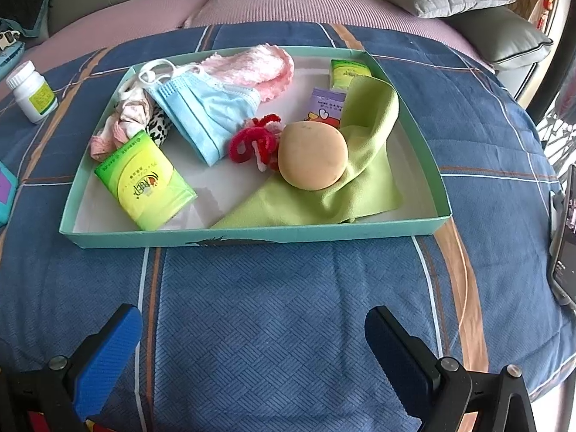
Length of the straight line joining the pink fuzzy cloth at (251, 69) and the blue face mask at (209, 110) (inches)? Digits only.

2.7

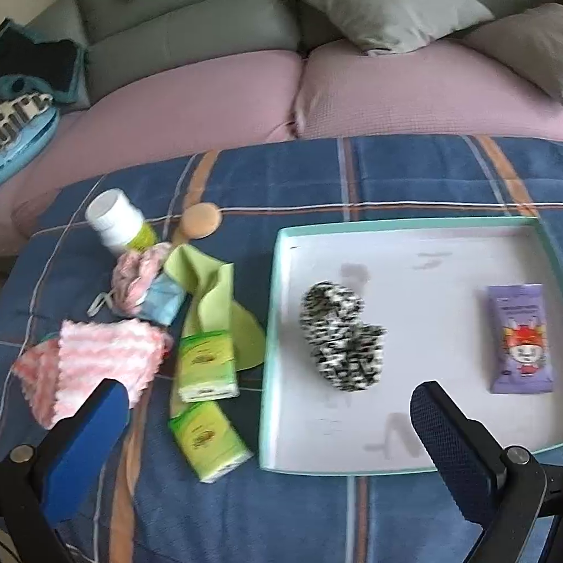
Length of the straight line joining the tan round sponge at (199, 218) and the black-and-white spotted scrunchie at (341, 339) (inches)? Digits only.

9.2

